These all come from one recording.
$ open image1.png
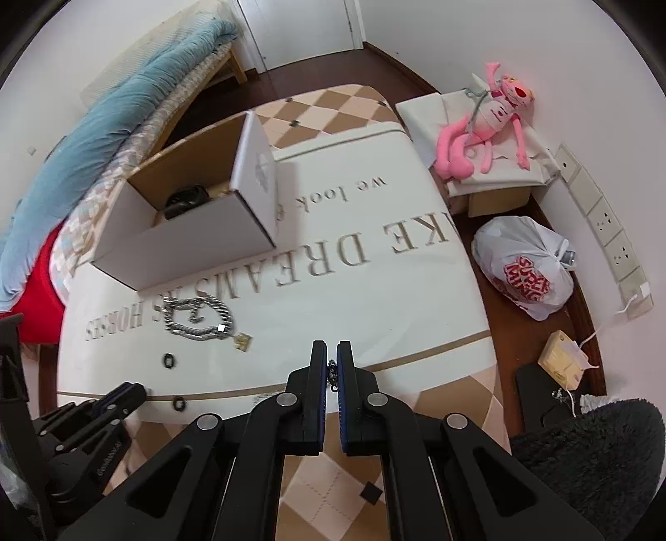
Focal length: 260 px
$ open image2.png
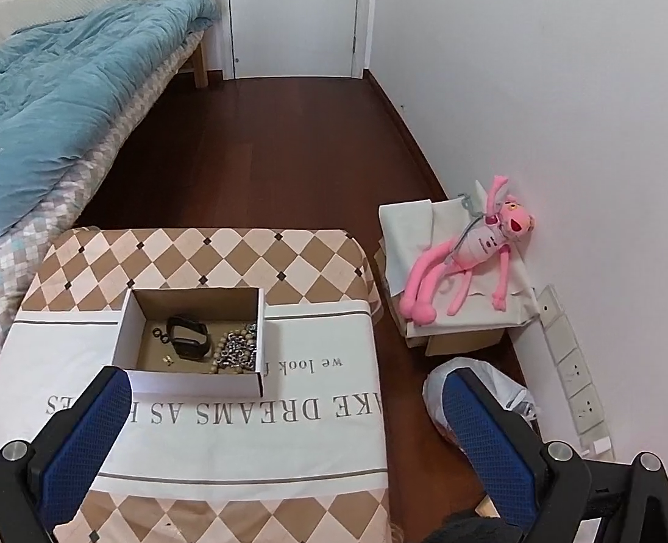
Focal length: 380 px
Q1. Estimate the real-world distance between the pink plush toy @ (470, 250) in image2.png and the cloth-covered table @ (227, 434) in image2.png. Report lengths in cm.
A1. around 74.8 centimetres

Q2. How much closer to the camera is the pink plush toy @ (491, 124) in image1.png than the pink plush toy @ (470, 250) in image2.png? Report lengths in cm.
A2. 43.2 centimetres

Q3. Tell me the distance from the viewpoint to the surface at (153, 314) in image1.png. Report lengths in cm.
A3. around 20.9 centimetres

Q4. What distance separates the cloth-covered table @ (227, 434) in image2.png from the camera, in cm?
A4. around 40.5 centimetres

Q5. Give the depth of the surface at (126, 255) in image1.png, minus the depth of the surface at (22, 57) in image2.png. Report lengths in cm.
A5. -102.2 centimetres

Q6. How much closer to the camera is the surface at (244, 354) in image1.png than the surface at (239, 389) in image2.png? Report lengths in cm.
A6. 24.3 centimetres

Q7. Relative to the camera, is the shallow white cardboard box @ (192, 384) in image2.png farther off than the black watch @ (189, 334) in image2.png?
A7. no

